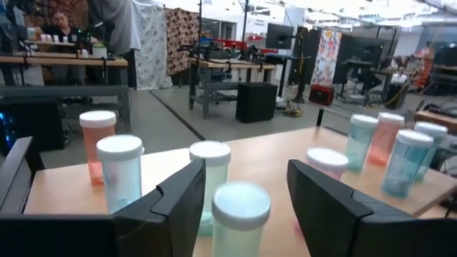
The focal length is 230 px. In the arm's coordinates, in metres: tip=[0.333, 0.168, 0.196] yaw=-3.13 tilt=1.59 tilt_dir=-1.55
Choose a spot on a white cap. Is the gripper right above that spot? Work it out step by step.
White cap: pixel (241, 203)
Going straight down, the gripper lands at: (249, 182)
Error right in the picture ~ -0.004 m
Error up in the picture ~ -0.014 m
Picture right, in the arm's axes = (cos(yaw), sin(yaw)) = (cos(-3.13), sin(-3.13)) = (-1.000, -0.012)
Picture up, in the arm's axes = (-sin(yaw), cos(yaw)) = (0.012, -1.000)
Move = error right * picture right + error up * picture up = -0.004 * (-1.000, -0.012) + (-0.014) * (0.012, -1.000) = (0.004, 0.014) m
New position = tip + move = (0.333, 0.168) + (0.004, 0.014) = (0.337, 0.182) m
Distance to move = sqrt(0.004**2 + 0.014**2) = 0.015 m
Lined up (within 0.02 m)? 0.015 < 0.02, so yes
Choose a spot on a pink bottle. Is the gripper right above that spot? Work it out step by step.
Pink bottle: pixel (390, 121)
Going straight down, the gripper lands at: (249, 182)
Error right in the picture ~ 0.169 m
Error up in the picture ~ 0.147 m
Picture right, in the arm's axes = (cos(yaw), sin(yaw)) = (cos(-3.13), sin(-3.13)) = (-1.000, -0.012)
Picture up, in the arm's axes = (-sin(yaw), cos(yaw)) = (0.012, -1.000)
Move = error right * picture right + error up * picture up = 0.169 * (-1.000, -0.012) + 0.147 * (0.012, -1.000) = (-0.167, -0.149) m
New position = tip + move = (0.333, 0.168) + (-0.167, -0.149) = (0.166, 0.019) m
Distance to move = sqrt((-0.167)**2 + (-0.149)**2) = 0.224 m
Lined up (within 0.02 m)? 0.224 >= 0.02, so no
